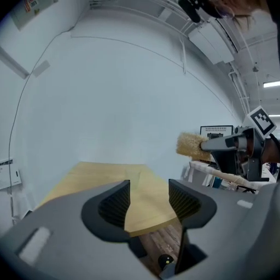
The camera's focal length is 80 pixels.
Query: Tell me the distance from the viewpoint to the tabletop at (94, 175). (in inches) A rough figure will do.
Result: 18
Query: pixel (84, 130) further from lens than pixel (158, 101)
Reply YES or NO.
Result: NO.
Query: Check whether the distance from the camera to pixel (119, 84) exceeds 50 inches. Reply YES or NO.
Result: NO.
